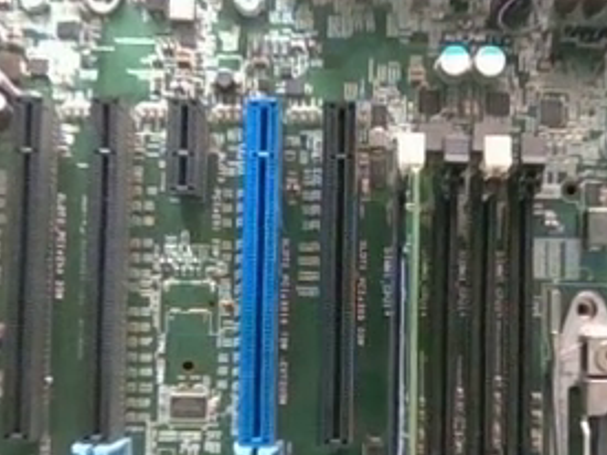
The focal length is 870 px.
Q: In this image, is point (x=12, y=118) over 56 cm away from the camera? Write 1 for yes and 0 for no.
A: 0
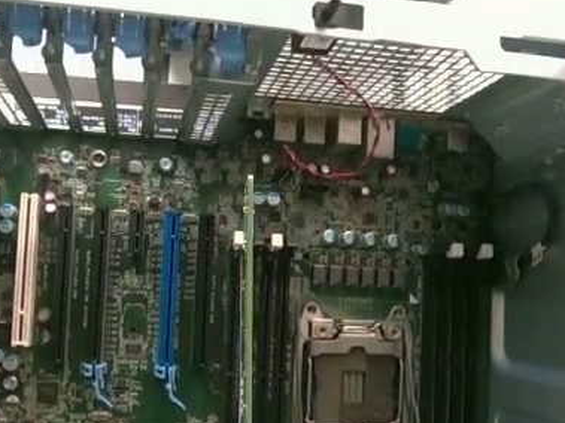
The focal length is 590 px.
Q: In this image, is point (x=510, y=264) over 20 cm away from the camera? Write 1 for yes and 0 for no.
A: 1
